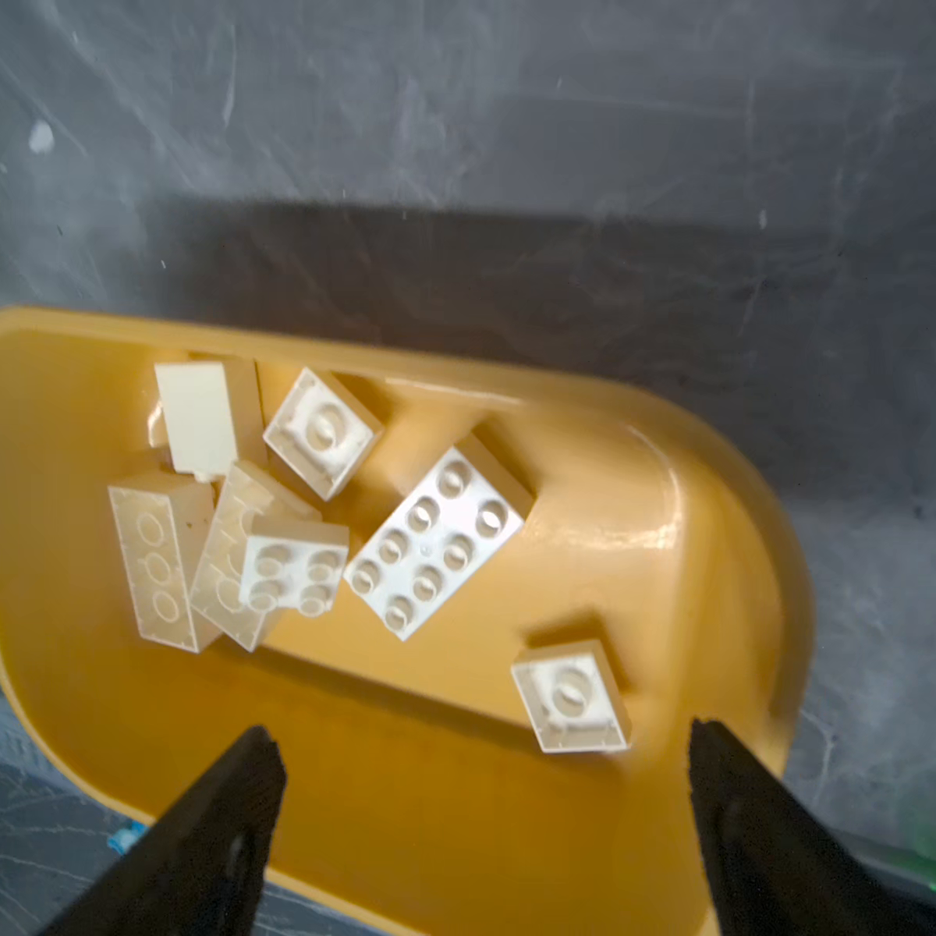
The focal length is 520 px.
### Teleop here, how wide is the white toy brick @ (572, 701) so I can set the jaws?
approximately 3.3 cm

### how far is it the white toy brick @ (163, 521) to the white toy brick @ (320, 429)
approximately 7.5 cm

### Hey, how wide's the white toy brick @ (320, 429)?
approximately 3.2 cm

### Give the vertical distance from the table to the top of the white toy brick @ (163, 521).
approximately 2.9 cm

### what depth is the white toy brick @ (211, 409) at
approximately 17.9 cm

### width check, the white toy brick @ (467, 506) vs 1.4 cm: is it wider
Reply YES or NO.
YES

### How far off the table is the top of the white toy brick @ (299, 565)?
approximately 3.8 cm

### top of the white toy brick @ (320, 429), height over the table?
approximately 1.9 cm

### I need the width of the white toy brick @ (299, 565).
approximately 3.1 cm

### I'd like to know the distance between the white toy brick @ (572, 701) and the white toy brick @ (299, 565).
approximately 10.2 cm

